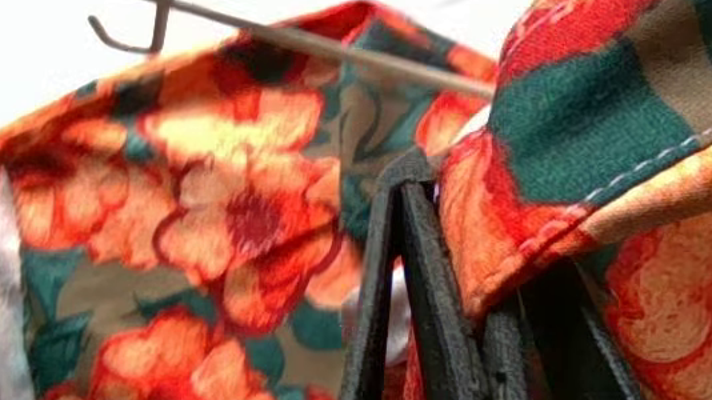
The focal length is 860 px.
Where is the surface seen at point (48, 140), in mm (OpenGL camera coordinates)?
(-176, 34, -495)

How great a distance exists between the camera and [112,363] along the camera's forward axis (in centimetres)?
46.1

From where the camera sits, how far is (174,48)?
504mm

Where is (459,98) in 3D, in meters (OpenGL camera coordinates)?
(0.054, 0.053, -0.443)

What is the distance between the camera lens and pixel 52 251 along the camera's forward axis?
0.48 m

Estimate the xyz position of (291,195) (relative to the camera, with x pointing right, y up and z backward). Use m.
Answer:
(-0.035, 0.002, -0.464)

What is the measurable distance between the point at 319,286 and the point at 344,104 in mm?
100

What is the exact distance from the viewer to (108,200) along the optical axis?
488 mm

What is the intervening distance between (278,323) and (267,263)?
0.108ft

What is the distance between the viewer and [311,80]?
0.49 metres

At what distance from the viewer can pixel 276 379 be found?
1.451 ft

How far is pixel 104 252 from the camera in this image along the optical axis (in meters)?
0.48

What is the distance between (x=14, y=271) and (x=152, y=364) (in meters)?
0.11

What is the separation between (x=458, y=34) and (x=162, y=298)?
0.22 meters

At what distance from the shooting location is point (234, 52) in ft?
1.62

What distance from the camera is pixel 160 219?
1.577 feet
